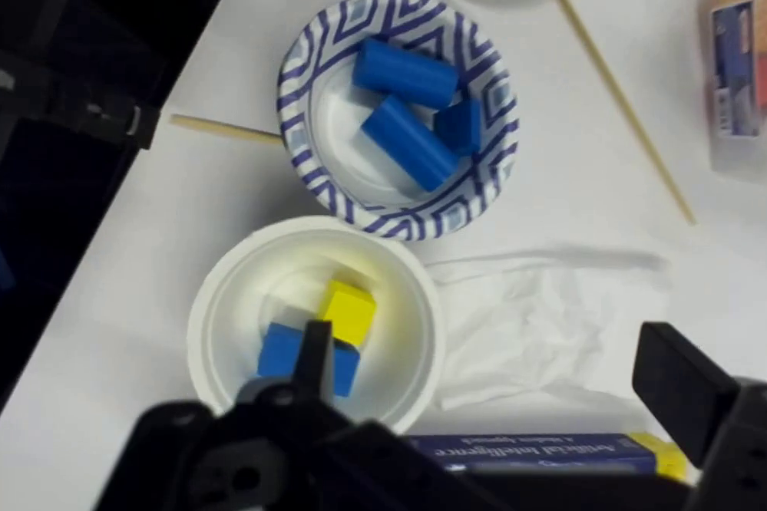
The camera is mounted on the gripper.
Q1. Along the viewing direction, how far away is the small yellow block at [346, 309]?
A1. About 15.0 inches from the camera.

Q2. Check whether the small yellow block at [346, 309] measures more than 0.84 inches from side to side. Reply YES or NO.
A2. YES

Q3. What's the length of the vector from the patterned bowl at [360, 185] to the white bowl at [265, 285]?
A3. Approximately 3.7 inches.

